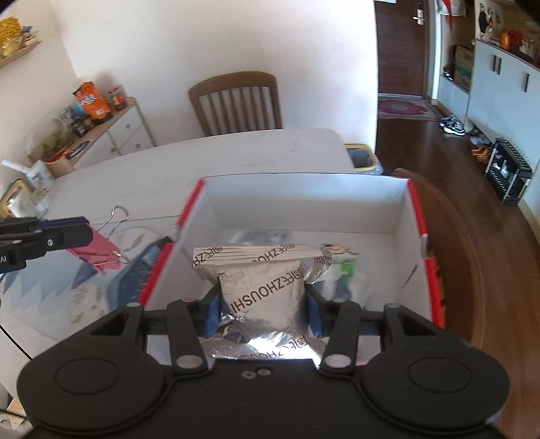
Prompt: please estimate depth for the blue patterned mat near x=111, y=284
Report lengths in inches.
Response: 15.2 in

Prompt: Distance, the white table near x=135, y=175 to the sideboard near x=111, y=131? Report lengths in inches.
Response: 26.1 in

Prompt: Need to know the nearer one: the silver foil packet near x=267, y=290 or the sideboard near x=111, y=131.
Response: The silver foil packet

Prompt: Which of the two, the white table near x=135, y=175 or the box wall near x=193, y=213, is further from the camera?
Response: The white table

